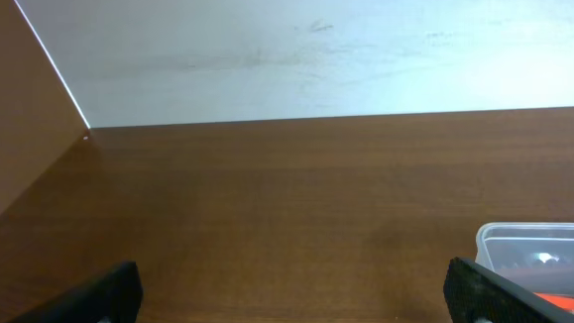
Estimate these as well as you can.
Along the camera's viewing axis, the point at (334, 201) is 46 centimetres out.
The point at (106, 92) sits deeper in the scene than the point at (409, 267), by 30 centimetres.
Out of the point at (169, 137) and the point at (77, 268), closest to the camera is the point at (77, 268).
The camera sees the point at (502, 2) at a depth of 47 centimetres.
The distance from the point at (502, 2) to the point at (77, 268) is 71 centimetres.
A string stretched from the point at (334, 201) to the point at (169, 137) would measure 38 centimetres.
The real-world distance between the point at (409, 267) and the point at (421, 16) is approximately 38 centimetres.
